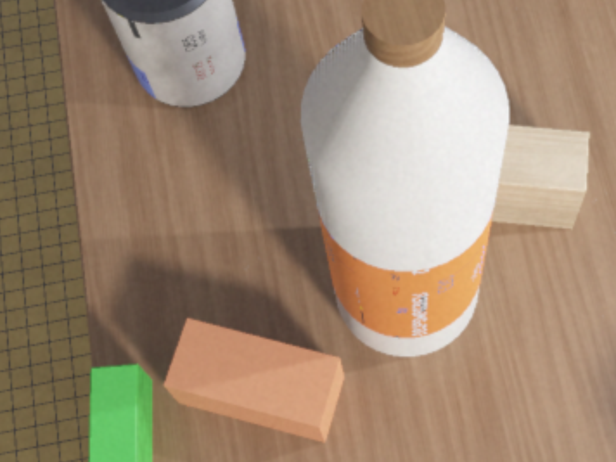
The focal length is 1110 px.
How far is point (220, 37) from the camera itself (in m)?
0.686

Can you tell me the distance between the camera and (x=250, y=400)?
620 mm

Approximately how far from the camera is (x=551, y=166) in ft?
2.094

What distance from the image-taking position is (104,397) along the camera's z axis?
0.632 m

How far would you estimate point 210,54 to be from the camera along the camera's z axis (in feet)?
2.265

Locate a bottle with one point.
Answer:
[405, 168]

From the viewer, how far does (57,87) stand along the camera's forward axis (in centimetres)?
171.1

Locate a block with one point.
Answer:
(120, 421)

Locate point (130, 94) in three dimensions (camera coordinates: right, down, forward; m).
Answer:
(-0.117, -0.091, 0.749)

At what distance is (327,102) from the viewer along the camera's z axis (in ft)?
1.461

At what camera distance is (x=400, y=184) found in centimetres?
44.3
